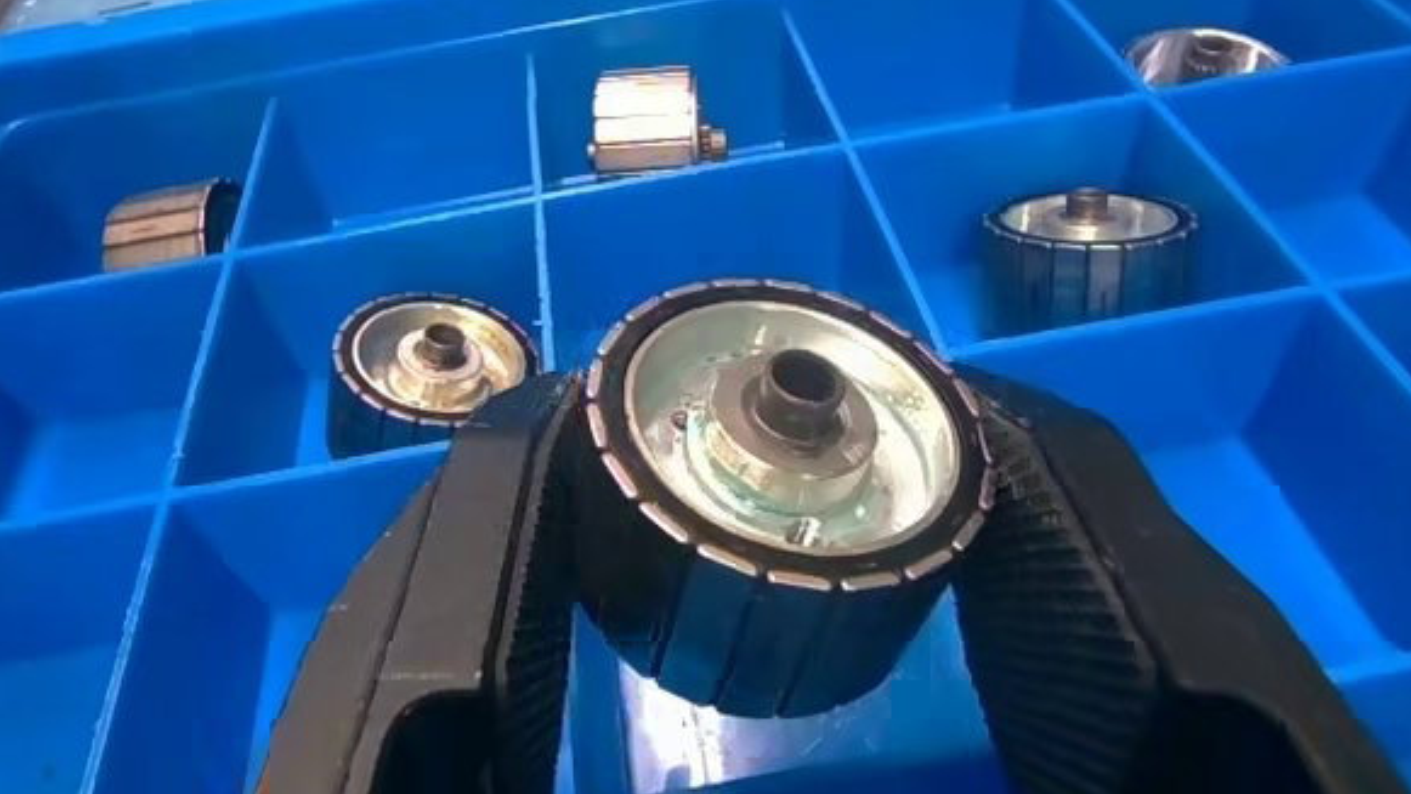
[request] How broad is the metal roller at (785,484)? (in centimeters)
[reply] About 3.4 centimeters
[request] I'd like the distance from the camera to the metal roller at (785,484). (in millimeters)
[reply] About 78 millimeters
